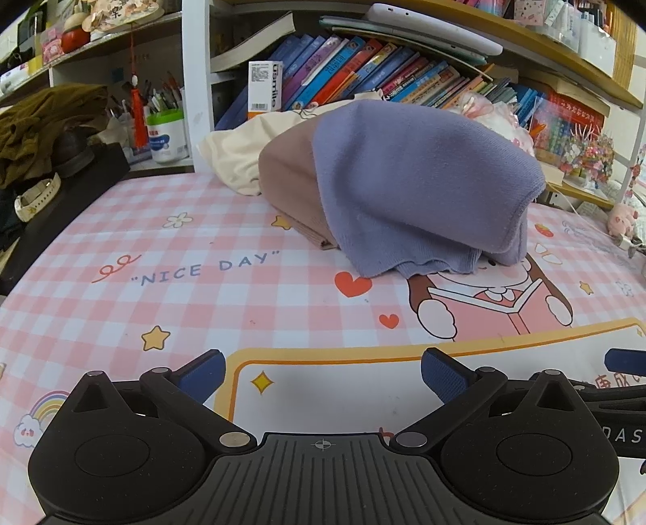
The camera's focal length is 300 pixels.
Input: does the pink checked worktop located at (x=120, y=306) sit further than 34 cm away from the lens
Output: no
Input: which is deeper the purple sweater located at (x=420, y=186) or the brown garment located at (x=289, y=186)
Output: My answer is the brown garment.
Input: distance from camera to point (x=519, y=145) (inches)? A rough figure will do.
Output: That's 14 in.
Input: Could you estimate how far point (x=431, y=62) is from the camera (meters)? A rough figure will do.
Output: It's roughly 0.40 m from the lens.
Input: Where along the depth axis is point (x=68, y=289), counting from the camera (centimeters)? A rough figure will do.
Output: Close to 24 cm.
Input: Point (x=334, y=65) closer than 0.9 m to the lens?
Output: yes
